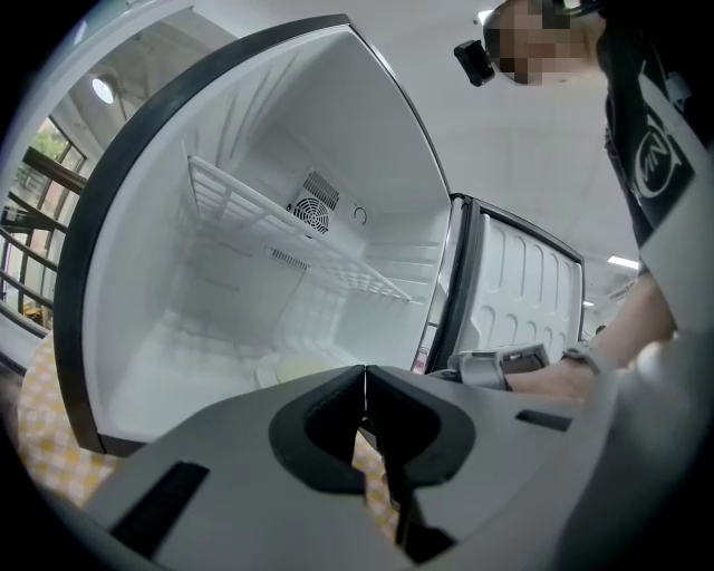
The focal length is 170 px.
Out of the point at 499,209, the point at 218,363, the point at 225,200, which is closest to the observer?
the point at 225,200

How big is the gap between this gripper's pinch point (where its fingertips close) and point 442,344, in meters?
0.212

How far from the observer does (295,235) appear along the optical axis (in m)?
0.169

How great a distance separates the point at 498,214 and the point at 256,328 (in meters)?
0.542

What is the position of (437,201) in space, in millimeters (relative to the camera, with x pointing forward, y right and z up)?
(333, 174, 187)

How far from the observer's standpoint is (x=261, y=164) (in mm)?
228

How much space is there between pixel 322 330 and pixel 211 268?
262 millimetres

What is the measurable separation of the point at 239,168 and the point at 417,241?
0.364 m

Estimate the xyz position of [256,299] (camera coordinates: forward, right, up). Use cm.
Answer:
(26.8, -18.1, -2.5)

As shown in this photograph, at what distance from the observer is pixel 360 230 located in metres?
0.426

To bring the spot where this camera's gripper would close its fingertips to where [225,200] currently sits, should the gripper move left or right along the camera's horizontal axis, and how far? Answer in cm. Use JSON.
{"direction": "left", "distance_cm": 12.6}

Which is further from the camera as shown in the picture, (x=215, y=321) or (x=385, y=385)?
(x=215, y=321)

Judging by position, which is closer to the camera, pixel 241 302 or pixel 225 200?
pixel 225 200

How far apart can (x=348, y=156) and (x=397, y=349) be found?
1.284ft

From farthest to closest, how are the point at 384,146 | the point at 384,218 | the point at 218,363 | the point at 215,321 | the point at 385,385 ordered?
the point at 384,218 > the point at 384,146 > the point at 215,321 > the point at 218,363 > the point at 385,385

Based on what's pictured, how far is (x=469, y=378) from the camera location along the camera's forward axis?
3.84 inches

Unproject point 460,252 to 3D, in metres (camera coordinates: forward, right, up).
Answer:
(0.293, 0.193, 0.062)

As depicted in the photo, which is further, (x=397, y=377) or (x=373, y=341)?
(x=373, y=341)

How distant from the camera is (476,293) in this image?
0.891 feet

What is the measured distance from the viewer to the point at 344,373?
3.67 inches

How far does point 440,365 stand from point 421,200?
1.128ft

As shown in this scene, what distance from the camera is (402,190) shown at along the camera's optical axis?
33.8 centimetres

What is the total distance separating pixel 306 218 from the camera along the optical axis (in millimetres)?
306

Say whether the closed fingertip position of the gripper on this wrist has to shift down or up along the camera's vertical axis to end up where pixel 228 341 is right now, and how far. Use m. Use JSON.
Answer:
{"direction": "down", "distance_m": 0.032}

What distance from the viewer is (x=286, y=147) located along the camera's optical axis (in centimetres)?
25.0

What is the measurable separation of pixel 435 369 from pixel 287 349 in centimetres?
26.9

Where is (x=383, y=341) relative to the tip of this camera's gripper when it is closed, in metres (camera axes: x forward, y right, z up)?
(0.219, 0.040, -0.062)
